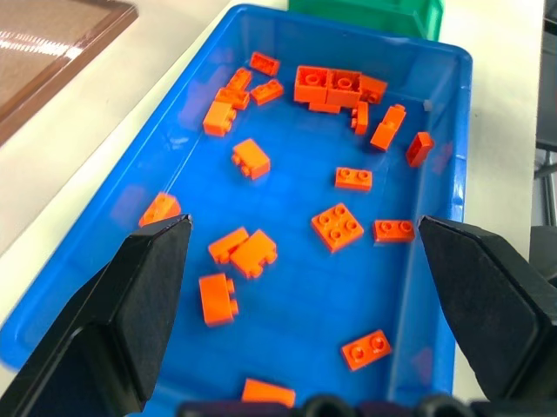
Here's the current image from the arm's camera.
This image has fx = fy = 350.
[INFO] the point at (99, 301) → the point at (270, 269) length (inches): 7.6
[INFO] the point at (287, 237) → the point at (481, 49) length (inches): 13.8
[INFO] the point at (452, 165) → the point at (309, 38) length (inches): 7.5
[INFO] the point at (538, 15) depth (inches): 17.9
